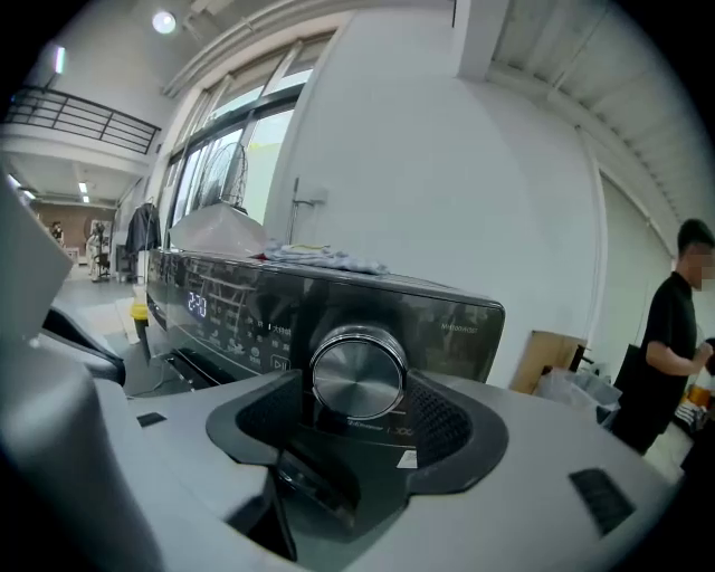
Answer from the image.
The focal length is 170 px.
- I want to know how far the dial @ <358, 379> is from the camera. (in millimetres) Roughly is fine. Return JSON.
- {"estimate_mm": 99}
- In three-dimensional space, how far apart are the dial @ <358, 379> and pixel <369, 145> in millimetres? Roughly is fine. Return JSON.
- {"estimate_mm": 1086}
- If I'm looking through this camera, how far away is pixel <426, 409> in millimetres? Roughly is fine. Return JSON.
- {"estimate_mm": 70}
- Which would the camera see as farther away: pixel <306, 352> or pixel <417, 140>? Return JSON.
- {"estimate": "pixel <417, 140>"}
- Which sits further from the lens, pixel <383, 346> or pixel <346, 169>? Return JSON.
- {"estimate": "pixel <346, 169>"}
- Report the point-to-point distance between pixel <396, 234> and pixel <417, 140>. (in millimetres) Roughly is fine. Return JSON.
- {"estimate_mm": 564}
